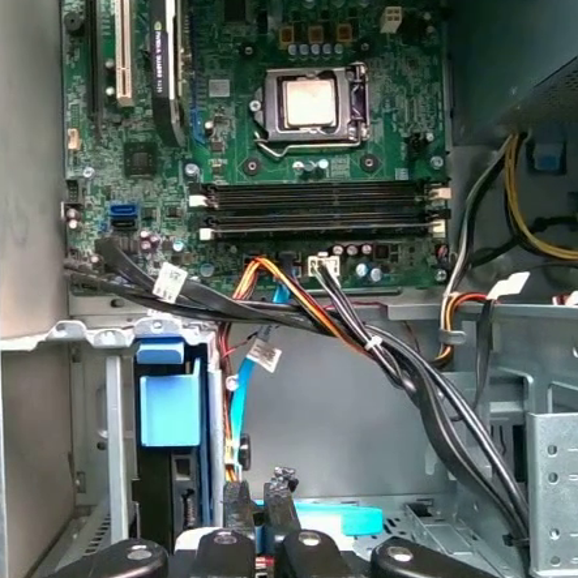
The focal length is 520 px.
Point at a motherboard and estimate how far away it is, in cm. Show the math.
Pixel: (249, 119)
Endpoints: (65, 136), (445, 136)
Span in pixels = 445 − 65 = 380 px
Physical span ≈ 24.3 cm
Depth = focal length × physical span / span in pixels = 520 × 24.3 / 380 = 33.3 cm
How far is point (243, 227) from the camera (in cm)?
31.9
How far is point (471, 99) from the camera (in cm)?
31.3
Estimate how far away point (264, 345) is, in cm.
29.2
